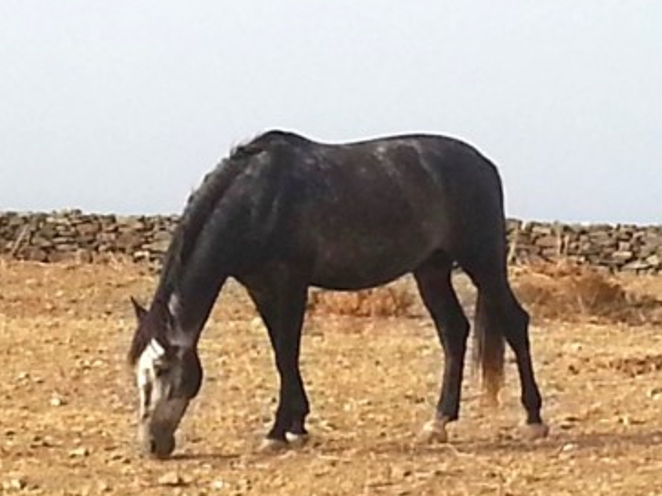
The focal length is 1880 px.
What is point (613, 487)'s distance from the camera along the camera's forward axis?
9.61 m

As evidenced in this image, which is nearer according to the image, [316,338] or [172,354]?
[172,354]

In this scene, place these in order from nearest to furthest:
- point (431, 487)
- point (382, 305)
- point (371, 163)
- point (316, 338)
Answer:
point (431, 487) < point (371, 163) < point (316, 338) < point (382, 305)

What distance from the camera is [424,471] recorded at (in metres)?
10.2

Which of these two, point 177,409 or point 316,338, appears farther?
point 316,338

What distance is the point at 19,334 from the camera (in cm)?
1700

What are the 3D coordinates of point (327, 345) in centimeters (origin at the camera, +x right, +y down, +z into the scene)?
(-3, 86, 1668)

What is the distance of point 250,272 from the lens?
1139cm

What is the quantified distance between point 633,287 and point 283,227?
1489cm

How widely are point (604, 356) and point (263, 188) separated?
5.50 m

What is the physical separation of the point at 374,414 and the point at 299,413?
1326mm

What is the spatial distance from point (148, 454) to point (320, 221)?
5.88 feet

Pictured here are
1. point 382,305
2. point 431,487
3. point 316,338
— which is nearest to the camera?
point 431,487

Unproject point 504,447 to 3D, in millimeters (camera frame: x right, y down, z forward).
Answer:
(1028, 1186, 11165)

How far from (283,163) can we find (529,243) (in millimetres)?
17968

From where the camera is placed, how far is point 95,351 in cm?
1589

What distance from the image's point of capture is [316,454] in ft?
35.4

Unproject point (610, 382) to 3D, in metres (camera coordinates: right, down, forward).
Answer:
(2.10, 1.01, 14.12)

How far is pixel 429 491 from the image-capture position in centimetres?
955

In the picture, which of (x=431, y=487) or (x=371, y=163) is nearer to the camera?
(x=431, y=487)

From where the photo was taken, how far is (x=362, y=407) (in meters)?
12.8

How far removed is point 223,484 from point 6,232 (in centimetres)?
2018

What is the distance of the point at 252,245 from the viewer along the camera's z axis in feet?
37.0
